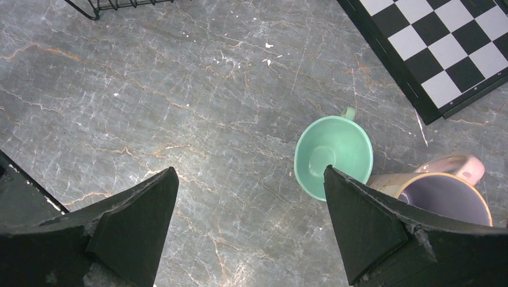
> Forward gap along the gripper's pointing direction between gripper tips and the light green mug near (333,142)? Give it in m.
0.129
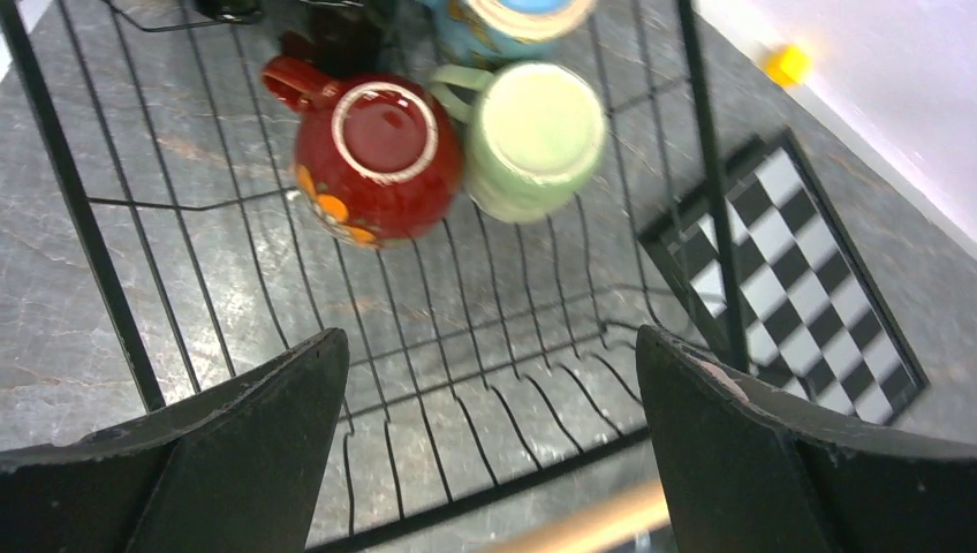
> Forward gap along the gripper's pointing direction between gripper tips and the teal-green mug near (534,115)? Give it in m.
0.173
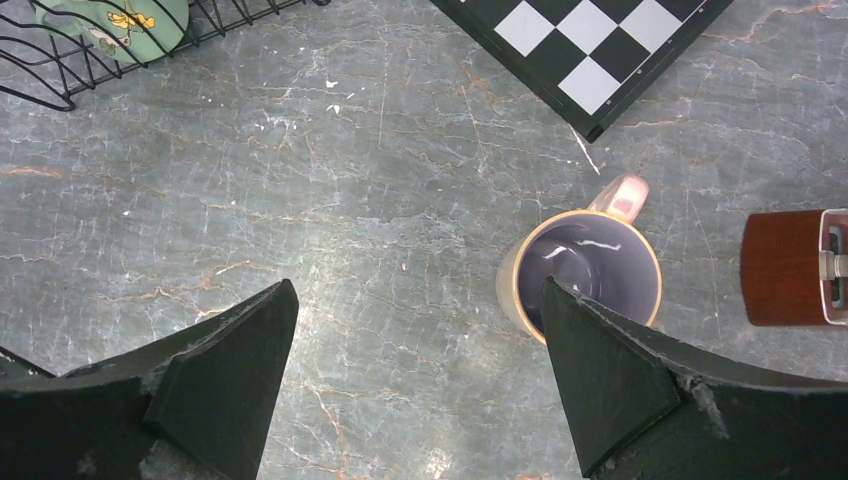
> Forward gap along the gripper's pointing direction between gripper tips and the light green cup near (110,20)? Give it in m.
0.276
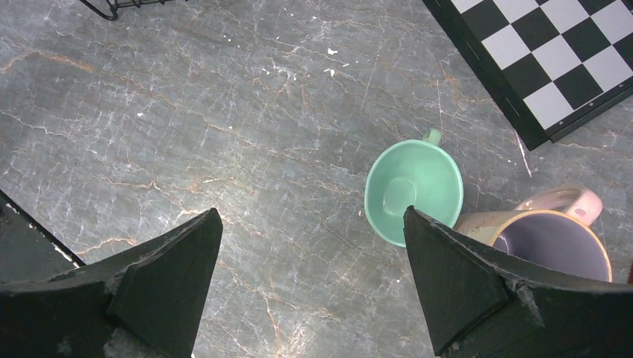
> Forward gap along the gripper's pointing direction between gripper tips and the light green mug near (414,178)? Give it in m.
0.129
